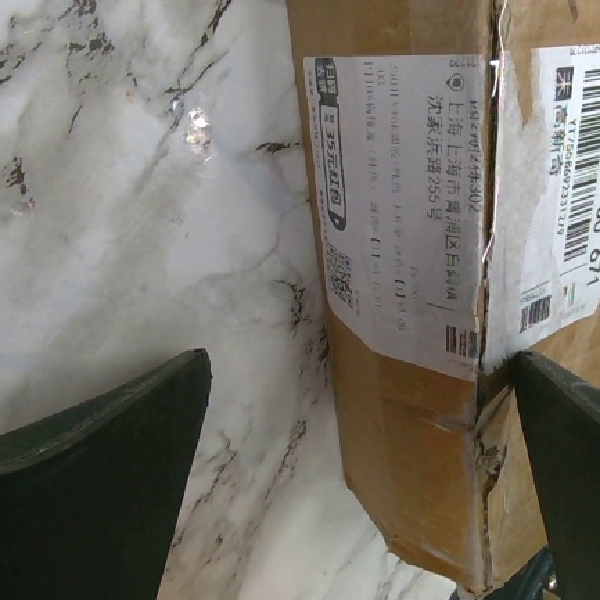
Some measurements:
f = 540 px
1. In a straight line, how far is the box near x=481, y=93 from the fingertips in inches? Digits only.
3.0
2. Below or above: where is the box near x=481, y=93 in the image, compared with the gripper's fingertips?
above
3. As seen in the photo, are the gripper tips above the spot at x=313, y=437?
yes
